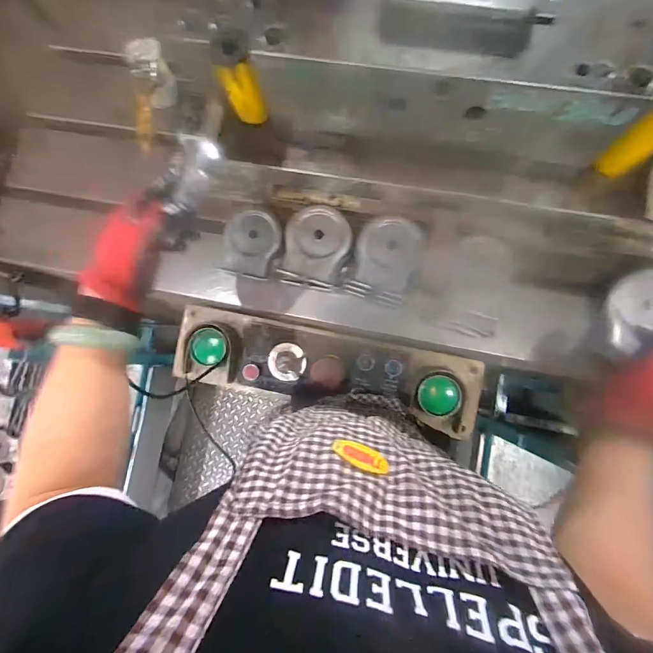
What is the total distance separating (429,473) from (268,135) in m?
0.482

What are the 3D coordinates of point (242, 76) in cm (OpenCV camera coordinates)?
(-9.9, -29.4, 41.8)

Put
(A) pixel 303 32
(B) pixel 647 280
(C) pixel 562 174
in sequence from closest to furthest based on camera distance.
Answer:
(A) pixel 303 32, (C) pixel 562 174, (B) pixel 647 280

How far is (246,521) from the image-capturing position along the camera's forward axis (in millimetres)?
217

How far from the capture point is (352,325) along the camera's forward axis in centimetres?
63.5

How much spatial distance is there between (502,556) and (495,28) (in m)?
0.443

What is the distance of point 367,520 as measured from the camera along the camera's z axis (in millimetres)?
238

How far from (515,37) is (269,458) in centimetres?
43.9

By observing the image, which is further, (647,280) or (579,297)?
(579,297)

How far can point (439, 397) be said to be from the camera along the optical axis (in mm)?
599

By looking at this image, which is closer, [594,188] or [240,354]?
[594,188]

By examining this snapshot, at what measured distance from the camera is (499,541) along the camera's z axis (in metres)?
0.238

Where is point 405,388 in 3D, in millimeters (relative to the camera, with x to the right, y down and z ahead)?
(138, 108, 618)

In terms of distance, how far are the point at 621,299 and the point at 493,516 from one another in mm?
449

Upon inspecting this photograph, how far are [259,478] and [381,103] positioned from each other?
39.4cm

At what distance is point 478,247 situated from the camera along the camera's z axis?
21.94 inches

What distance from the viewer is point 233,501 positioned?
9.11 inches

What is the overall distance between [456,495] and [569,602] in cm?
8.5

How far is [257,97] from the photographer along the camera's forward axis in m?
0.446

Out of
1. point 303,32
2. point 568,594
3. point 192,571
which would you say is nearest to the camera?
point 192,571

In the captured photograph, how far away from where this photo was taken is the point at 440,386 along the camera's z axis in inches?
23.59

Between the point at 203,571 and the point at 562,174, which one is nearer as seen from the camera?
the point at 203,571

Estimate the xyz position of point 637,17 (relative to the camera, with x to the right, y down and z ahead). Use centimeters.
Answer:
(28.4, -28.2, 32.4)
